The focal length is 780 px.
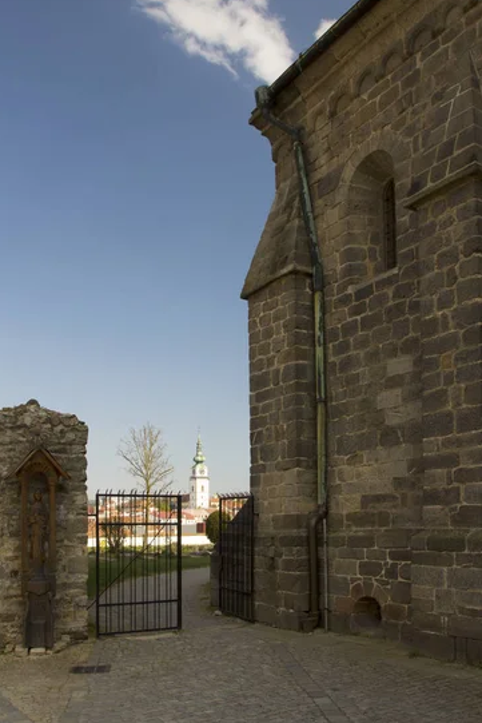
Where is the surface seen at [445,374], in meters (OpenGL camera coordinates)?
(2.13, -0.14, -8.11)

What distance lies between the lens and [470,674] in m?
7.15

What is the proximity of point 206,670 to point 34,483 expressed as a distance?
10.4 ft

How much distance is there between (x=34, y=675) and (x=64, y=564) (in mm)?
1845

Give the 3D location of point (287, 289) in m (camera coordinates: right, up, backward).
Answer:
(0.66, 1.02, -10.99)

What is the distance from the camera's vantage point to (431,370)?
27.2 feet

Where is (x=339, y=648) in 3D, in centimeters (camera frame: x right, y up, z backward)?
(112, -324, -885)

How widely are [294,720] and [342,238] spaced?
6.41 meters

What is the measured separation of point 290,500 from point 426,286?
3722mm

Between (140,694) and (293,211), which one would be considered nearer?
(140,694)

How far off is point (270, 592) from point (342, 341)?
12.0ft

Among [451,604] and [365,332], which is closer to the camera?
[451,604]

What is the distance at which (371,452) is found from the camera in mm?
9633

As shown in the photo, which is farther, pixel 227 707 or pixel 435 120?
pixel 435 120

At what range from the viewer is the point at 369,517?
31.5 feet

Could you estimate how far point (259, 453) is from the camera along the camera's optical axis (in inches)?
452

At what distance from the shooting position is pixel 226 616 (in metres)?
12.2

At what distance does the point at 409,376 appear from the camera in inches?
356

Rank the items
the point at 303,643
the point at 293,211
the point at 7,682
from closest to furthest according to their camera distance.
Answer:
the point at 7,682, the point at 303,643, the point at 293,211

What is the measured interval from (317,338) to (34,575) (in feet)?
15.6

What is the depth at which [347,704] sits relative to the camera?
20.8ft

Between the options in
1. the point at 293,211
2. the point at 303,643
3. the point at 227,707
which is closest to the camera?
the point at 227,707

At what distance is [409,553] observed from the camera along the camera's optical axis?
882 cm
